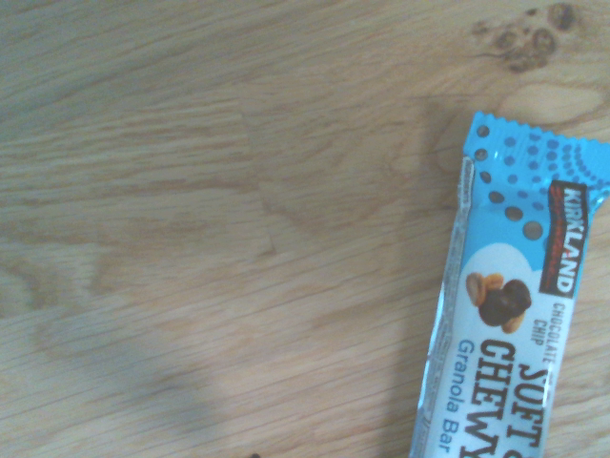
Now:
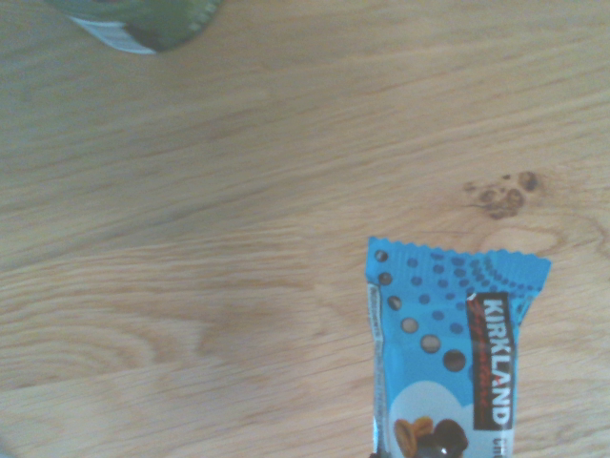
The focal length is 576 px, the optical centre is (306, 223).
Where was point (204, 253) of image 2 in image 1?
[104, 146]
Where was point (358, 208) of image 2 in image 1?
[320, 70]
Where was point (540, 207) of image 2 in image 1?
[578, 53]
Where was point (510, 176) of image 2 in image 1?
[536, 11]
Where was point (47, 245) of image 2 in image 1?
out of view
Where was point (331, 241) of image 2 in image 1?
[283, 120]
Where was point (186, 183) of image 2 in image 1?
[70, 47]
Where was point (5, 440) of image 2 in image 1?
out of view
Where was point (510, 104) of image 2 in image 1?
out of view
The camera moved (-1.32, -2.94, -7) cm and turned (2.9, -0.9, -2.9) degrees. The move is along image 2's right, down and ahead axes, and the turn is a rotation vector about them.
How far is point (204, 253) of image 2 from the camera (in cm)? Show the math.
In image 1: (104, 146)
Lens distortion: small
Without the rotation = (104, 146) rotated by (-2.9, 0.9, 2.9) degrees = (119, 166)
Disparity in y = 166 − 253 = -87 px
Pixels from centre = 166 − 223 = -57 px
Depth = (focal length × move down − pixels from centre × move ahead) / disparity = (576 × (-2.94) − (-57) × (-7)) / (-87) = (-1693.44 − 399) / (-87) = -2092.44 / (-87) = 24.1 cm
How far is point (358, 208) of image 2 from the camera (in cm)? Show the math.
In image 1: (320, 70)
Lens distortion: small
Without the rotation = (320, 70) rotated by (-2.9, 0.9, 2.9) degrees = (336, 102)
Disparity in y = 102 − 208 = -106 px
Pixels from centre = 102 − 223 = -121 px
Depth = (focal length × move down − pixels from centre × move ahead) / disparity = (576 × (-2.94) − (-121) × (-7)) / (-106) = (-1693.44 − 847) / (-106) = -2540.44 / (-106) = 24.0 cm
